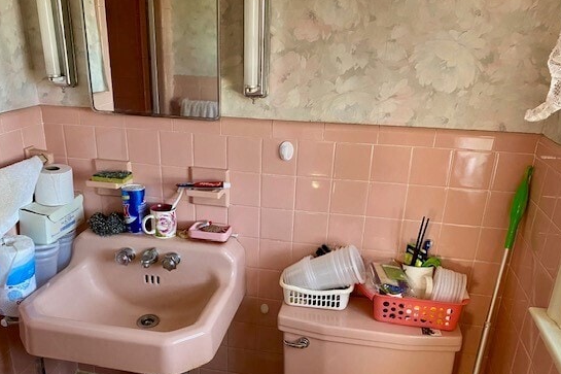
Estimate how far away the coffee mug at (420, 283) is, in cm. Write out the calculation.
Edges: (418, 266), (418, 298)
Real size ~ 8.8 cm
Size in pixels = 298 - 266 = 32 px
Focal length ~ 510 px
Distance from the camera = focal length * real size / size in pixels = 510 * 8.8 / 32 = 140.2 cm
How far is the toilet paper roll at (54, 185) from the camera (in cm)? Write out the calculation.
Edges: (54, 163), (54, 206)
Real size ~ 13.0 cm
Size in pixels = 206 - 163 = 43 px
Distance from the camera = focal length * real size / size in pixels = 510 * 13.0 / 43 = 154.2 cm
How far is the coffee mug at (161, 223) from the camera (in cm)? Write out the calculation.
Edges: (141, 221), (177, 220)
Real size ~ 10.8 cm
Size in pixels = sqrt((177 - 141)**2 + (221 - 220)**2) = 36 px
Distance from the camera = focal length * real size / size in pixels = 510 * 10.8 / 36 = 153.0 cm
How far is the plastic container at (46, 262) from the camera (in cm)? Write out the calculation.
Edges: (37, 245), (37, 288)
Real size ~ 13.0 cm
Size in pixels = 288 - 245 = 43 px
Distance from the camera = focal length * real size / size in pixels = 510 * 13.0 / 43 = 154.2 cm
